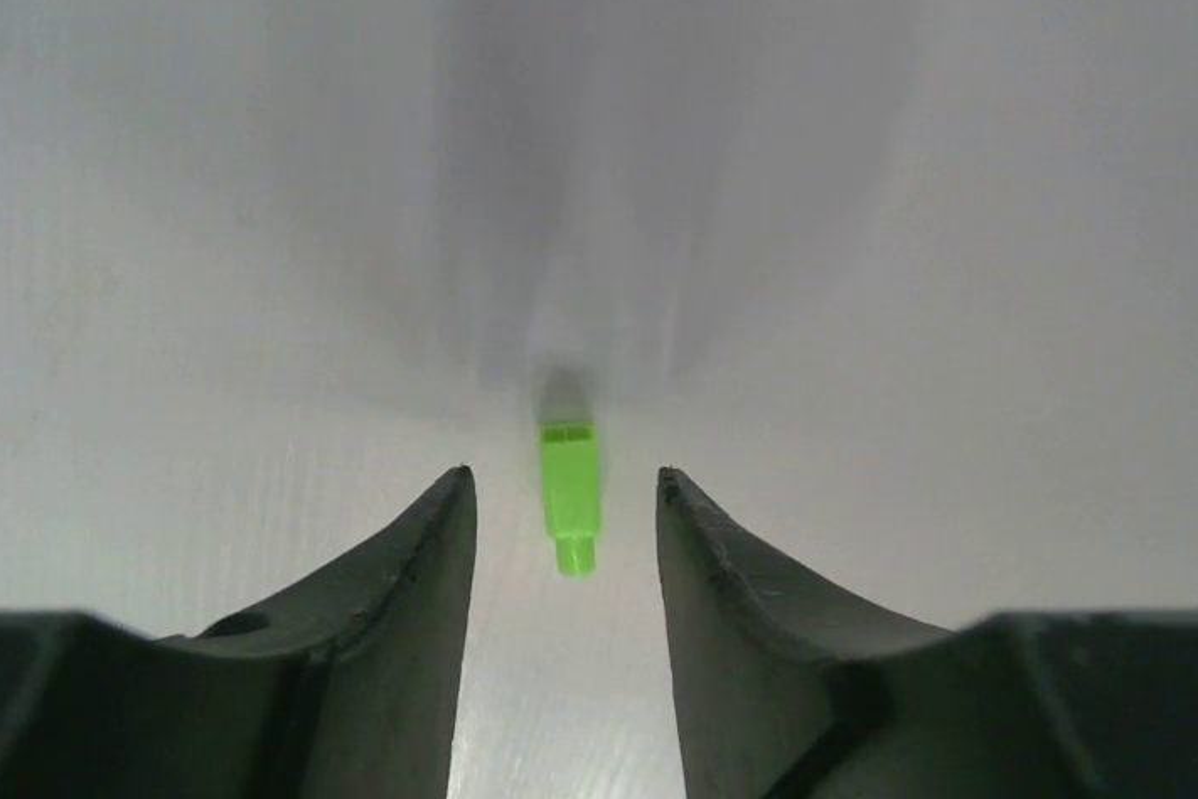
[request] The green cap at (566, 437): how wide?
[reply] 0.013 metres
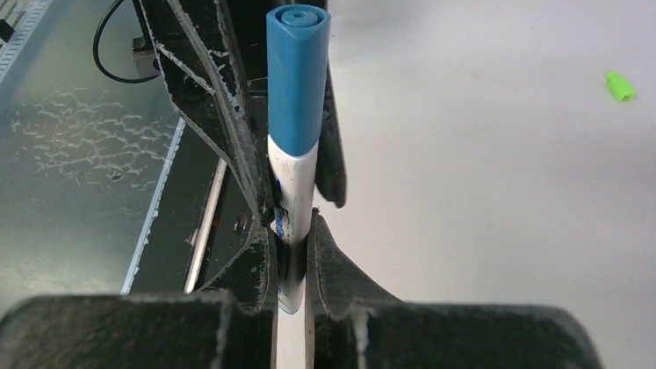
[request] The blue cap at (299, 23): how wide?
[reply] 0.012 metres
